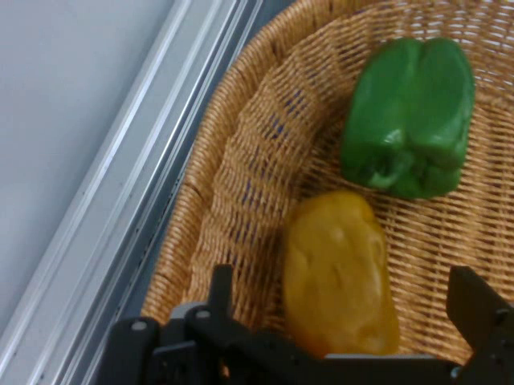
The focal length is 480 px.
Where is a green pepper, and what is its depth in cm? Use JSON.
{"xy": [409, 120], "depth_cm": 24.4}
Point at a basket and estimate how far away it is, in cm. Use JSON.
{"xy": [234, 176], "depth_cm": 28.2}
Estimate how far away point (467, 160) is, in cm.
29.9
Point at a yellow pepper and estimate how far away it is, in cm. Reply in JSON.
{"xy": [338, 273], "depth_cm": 23.6}
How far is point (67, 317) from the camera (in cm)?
36.7
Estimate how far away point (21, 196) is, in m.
0.360
